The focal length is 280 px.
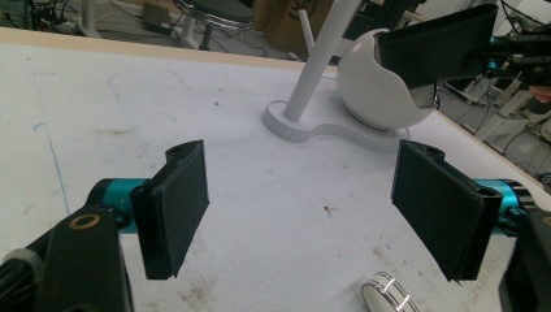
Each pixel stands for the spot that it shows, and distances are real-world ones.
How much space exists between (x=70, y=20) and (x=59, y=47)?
170.0cm

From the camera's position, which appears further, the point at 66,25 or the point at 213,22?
the point at 66,25

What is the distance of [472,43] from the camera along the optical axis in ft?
1.083

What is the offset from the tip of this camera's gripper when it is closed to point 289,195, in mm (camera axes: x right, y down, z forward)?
(2, 25, 121)

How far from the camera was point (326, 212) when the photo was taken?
23.7 centimetres

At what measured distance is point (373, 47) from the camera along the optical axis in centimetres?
32.1

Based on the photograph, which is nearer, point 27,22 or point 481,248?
point 481,248

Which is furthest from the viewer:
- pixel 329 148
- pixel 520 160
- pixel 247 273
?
pixel 520 160

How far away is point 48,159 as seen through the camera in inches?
6.88

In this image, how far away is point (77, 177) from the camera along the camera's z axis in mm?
173

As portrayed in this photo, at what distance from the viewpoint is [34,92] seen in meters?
0.211

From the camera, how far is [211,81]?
32.9 cm

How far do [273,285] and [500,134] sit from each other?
10.251 feet

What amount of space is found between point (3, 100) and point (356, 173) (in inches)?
11.84

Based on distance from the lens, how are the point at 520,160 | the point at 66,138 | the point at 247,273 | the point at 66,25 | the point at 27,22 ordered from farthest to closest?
the point at 520,160 > the point at 66,25 > the point at 27,22 > the point at 66,138 > the point at 247,273

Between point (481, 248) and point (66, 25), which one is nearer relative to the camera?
point (481, 248)

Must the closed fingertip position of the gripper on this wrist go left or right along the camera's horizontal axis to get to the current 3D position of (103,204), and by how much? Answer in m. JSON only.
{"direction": "left", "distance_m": 0.057}

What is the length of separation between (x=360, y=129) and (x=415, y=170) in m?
0.271

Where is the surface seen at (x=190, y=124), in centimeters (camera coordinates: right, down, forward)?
(-7.7, -2.9, 25.6)

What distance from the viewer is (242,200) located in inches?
8.27

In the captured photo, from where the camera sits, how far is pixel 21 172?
6.38 inches

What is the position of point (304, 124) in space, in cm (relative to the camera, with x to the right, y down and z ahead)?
(3.2, -3.5, 31.2)

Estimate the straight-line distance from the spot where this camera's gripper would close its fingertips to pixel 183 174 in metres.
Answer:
0.047

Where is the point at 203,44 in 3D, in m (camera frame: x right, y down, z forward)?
(-0.315, -0.485, 1.225)

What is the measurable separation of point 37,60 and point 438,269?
1.264 feet

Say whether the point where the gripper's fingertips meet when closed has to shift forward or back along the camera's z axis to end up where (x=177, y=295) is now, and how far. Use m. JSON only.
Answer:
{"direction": "forward", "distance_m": 0.031}

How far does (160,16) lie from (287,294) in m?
2.316
